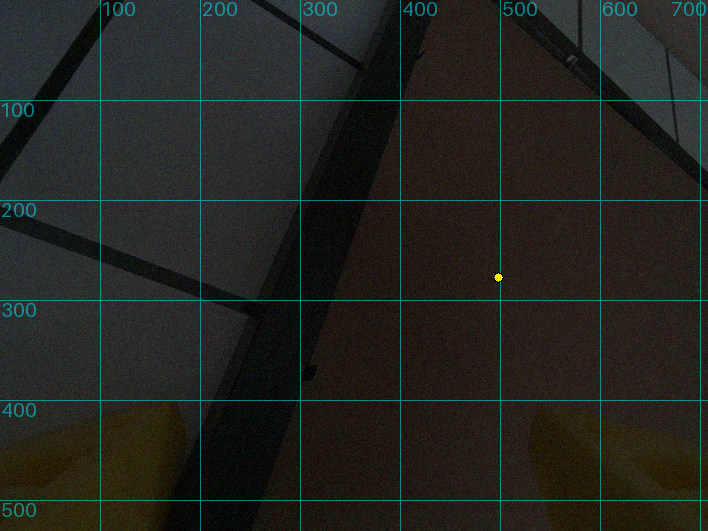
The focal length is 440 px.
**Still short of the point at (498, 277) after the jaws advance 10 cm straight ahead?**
No

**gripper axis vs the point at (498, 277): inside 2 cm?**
No

